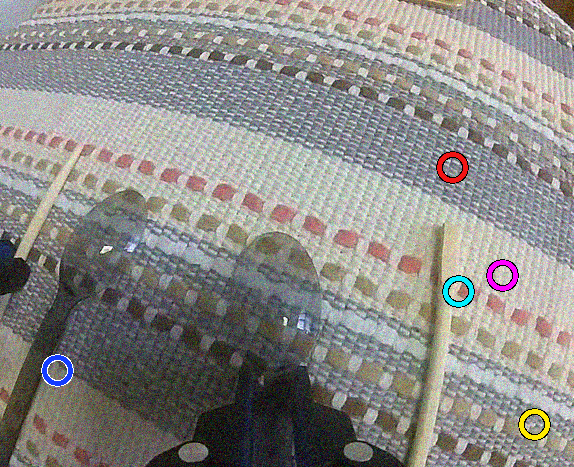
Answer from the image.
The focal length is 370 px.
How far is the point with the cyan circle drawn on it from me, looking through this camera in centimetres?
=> 12.9 cm
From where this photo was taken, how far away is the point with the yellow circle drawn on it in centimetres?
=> 11.0 cm
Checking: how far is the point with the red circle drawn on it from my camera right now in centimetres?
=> 14.6 cm
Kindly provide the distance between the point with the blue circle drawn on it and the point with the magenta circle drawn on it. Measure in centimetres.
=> 18.9 cm
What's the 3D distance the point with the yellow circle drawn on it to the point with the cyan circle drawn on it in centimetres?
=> 6.6 cm
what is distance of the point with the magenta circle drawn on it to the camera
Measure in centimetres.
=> 13.0 cm
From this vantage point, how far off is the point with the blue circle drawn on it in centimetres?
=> 12.7 cm
